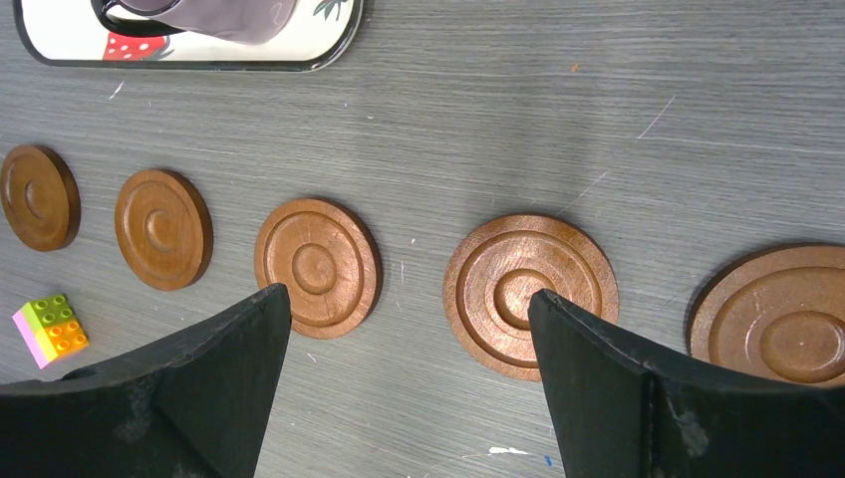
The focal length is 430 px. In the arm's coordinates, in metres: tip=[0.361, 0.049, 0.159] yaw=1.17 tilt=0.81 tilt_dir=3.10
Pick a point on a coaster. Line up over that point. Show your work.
Coaster: pixel (526, 254)
Spot straight below the gripper: (485, 247)
Gap right in the image ≈ 0.026 m
Gap up in the image ≈ -0.003 m
Image right, in the arm's axes = (cos(yaw), sin(yaw)) = (cos(1.17), sin(1.17)) = (0.390, 0.921)
Image up, in the arm's axes = (-sin(yaw), cos(yaw)) = (-0.921, 0.390)
Move = gap right × image right + gap up × image up = 0.026 × (0.390, 0.921) + (-0.003) × (-0.921, 0.390) = (0.013, 0.023) m
Goal = tip + move = (0.361, 0.049) + (0.013, 0.023) = (0.374, 0.072) m
Distance to move = √(0.013² + 0.023²) = 0.026 m
Already lined up (within 0.02 m)? 0.026 ≥ 0.02, so no
